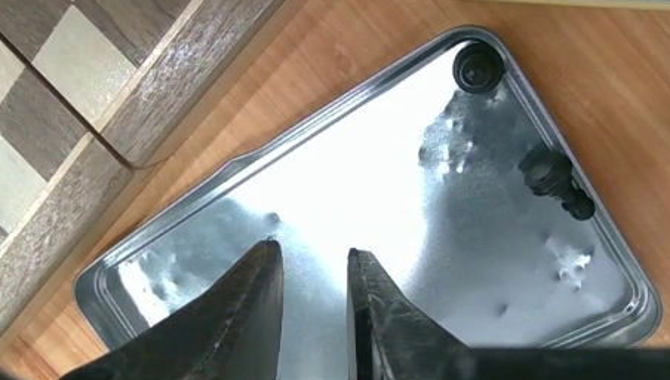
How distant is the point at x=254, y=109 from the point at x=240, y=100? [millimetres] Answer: approx. 6mm
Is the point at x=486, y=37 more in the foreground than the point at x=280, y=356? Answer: yes
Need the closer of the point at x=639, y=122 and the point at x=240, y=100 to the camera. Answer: the point at x=639, y=122
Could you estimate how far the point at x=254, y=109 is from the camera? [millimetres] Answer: approx. 229mm
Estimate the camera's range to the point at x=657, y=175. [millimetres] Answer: approx. 201mm
